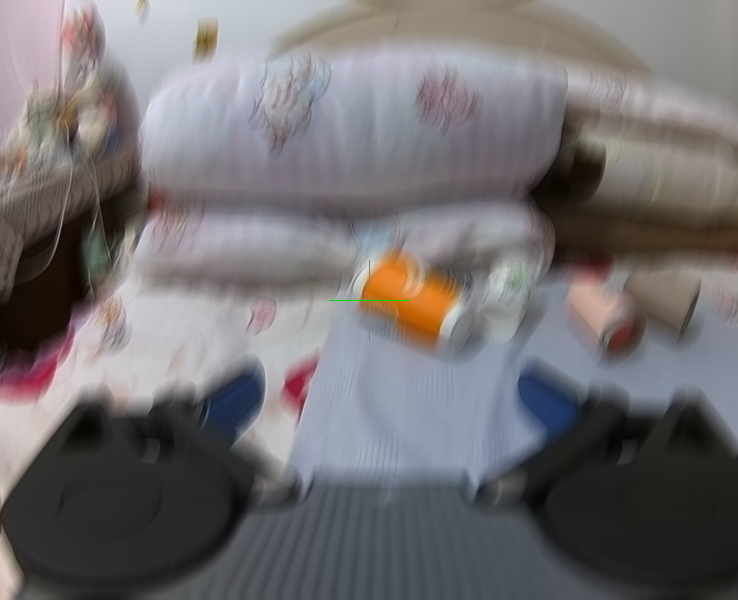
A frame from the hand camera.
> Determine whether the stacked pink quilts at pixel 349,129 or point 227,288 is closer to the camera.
stacked pink quilts at pixel 349,129
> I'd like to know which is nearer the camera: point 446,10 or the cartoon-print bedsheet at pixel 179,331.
cartoon-print bedsheet at pixel 179,331
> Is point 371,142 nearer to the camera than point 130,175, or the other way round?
point 371,142
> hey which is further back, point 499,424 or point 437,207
point 437,207
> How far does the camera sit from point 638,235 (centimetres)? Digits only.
63.4
